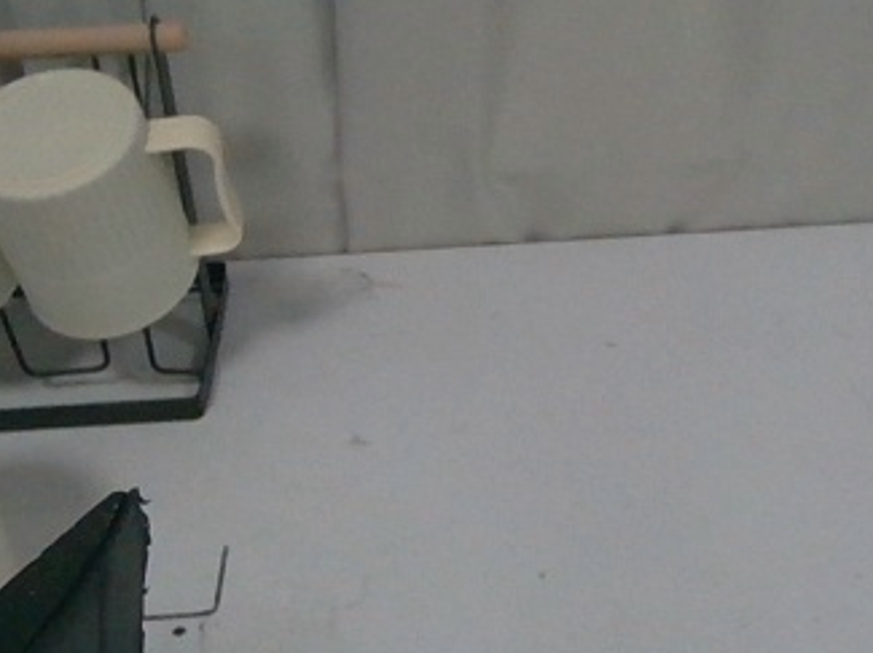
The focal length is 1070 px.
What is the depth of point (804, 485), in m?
0.48
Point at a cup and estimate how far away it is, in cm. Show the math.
Position in the image: (60, 157)
Edges: (46, 73), (171, 305)
Size in pixels = sqrt((171 - 46)^2 + (305 - 73)^2) = 264 px
Actual size ≈ 11.5 cm
Depth = focal length * actual size / size in pixels = 1070 * 11.5 / 264 = 46.6 cm
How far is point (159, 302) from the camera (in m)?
0.49
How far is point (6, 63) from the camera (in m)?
0.52
